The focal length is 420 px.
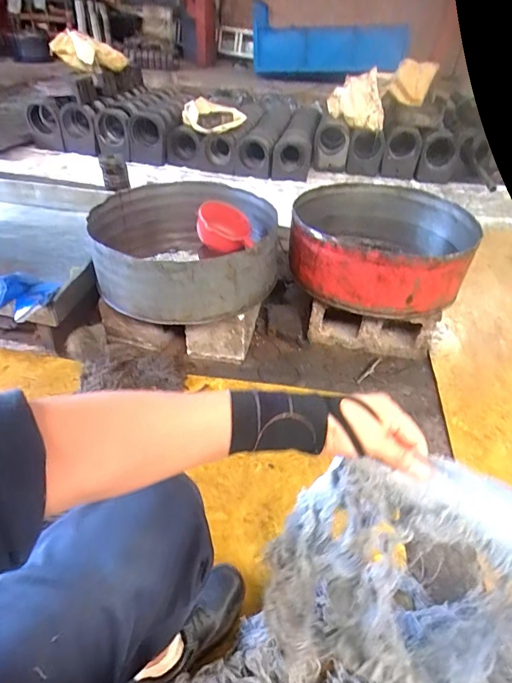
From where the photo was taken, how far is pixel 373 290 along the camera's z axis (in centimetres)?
113.0

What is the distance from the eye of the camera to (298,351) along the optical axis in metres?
1.334

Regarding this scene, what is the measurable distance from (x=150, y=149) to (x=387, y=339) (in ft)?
6.253

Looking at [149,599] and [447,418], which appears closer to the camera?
[149,599]

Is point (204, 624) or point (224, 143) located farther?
point (224, 143)

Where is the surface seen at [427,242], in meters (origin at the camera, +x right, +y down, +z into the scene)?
(0.583, -0.335, 1.437)

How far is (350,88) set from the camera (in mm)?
2423

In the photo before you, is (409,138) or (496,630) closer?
(496,630)

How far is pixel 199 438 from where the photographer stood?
32.3cm

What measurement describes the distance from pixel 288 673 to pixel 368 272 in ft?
2.836

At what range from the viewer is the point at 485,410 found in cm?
116.9

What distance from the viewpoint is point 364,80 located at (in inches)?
94.79

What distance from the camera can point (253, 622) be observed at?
72.4 cm

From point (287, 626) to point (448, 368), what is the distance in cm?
96.3

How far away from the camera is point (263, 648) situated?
0.676m

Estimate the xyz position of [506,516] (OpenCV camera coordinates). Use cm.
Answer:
(19.3, 13.5, 32.7)

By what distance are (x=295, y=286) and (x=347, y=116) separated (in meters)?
1.554

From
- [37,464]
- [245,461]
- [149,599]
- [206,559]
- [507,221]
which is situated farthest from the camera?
[507,221]

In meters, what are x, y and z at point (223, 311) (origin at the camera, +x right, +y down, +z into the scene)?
(-0.091, -0.083, 1.166)

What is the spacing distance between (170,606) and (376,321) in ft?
3.350

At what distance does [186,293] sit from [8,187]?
1.295 meters

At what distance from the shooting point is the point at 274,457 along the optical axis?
1053mm

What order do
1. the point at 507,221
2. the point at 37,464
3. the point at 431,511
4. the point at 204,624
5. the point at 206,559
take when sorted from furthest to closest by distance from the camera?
the point at 507,221
the point at 204,624
the point at 206,559
the point at 431,511
the point at 37,464
